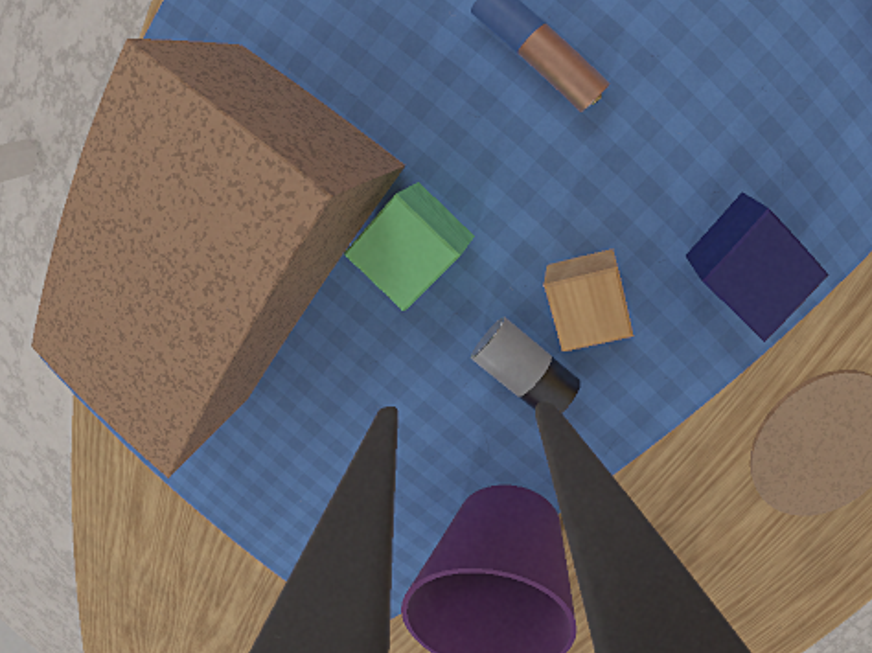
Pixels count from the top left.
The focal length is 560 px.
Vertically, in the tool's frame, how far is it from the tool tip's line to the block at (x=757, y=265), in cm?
Up by 1.4 cm
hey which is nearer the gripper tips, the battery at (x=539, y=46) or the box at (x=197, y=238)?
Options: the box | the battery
the box
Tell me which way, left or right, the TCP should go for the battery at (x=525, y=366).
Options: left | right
right
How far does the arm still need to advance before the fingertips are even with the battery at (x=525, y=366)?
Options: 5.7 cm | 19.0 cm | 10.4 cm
10.4 cm
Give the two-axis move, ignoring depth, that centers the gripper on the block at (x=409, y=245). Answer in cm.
Left by 1.6 cm, then up by 0.6 cm
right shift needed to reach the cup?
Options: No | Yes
Yes
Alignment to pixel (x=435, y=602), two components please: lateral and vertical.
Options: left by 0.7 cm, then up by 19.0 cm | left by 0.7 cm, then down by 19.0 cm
left by 0.7 cm, then down by 19.0 cm
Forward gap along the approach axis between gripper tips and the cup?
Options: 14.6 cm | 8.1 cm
8.1 cm
